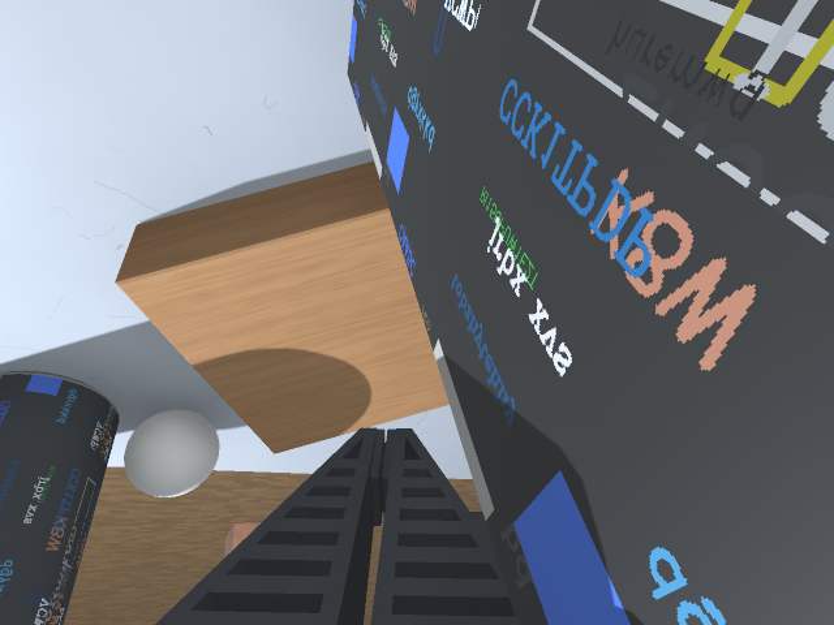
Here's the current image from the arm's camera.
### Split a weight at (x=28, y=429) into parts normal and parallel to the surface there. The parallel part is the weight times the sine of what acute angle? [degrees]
90 degrees

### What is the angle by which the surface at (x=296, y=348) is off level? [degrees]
0 degrees

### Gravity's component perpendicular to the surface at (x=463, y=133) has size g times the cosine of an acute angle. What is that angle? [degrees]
90 degrees

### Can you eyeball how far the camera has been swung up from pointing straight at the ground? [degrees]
47 degrees

